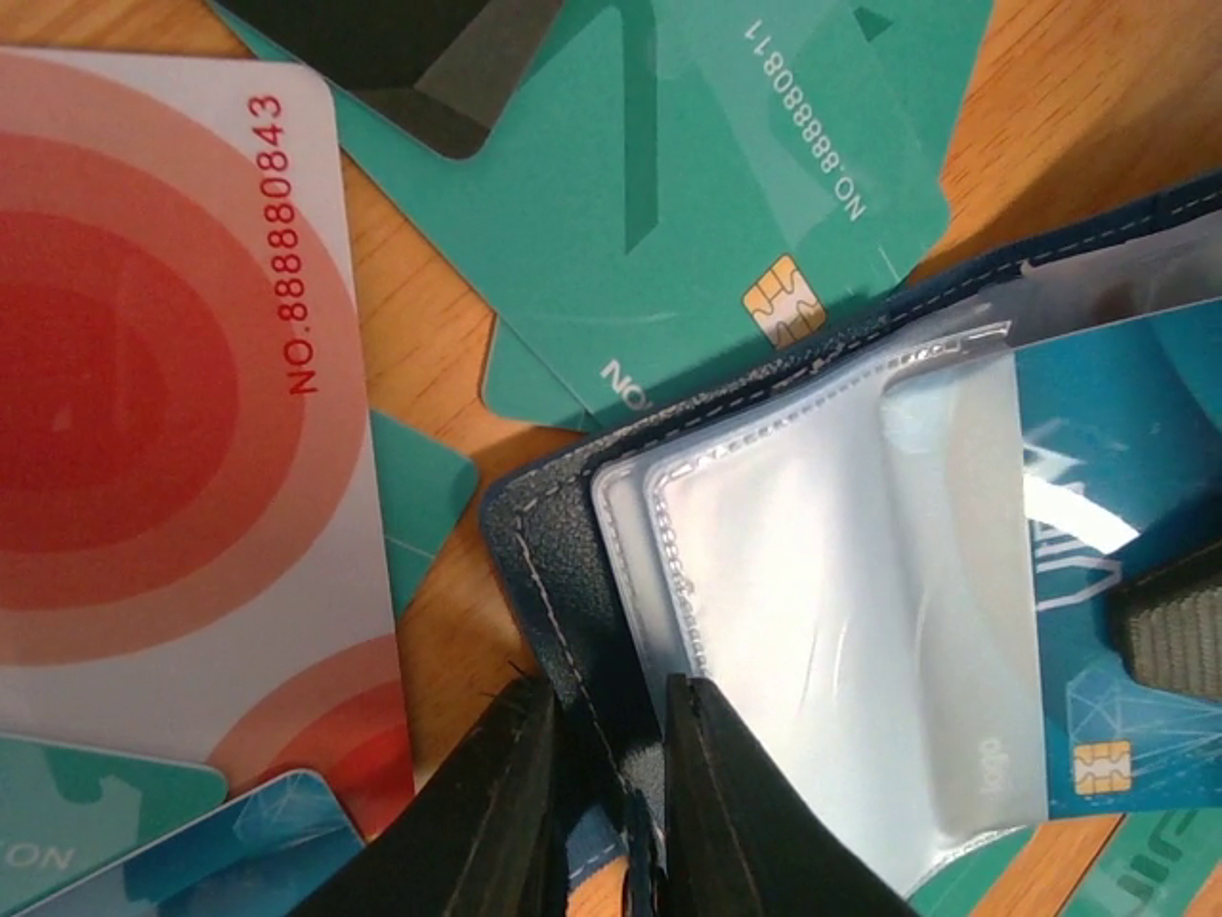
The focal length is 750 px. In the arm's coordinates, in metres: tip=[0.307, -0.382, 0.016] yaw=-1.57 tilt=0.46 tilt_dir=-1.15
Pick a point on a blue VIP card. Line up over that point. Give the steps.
Blue VIP card: pixel (252, 858)
Going straight down, the gripper lands at: (609, 717)
Error right in the image ≈ -0.043 m
Error up in the image ≈ -0.010 m
Image right, in the arm's axes = (cos(yaw), sin(yaw)) = (cos(-1.57), sin(-1.57)) = (0.001, -1.000)
Image up, in the arm's axes = (-sin(yaw), cos(yaw)) = (1.000, 0.001)
Move = error right * image right + error up * image up = -0.043 * (0.001, -1.000) + (-0.010) * (1.000, 0.001) = (-0.010, 0.043) m
Goal = tip + move = (0.307, -0.382) + (-0.010, 0.043) = (0.297, -0.339) m
Distance to move = sqrt((-0.010)^2 + 0.043^2) = 0.044 m
Already lined up (within 0.02 m)? 0.044 >= 0.02, so no
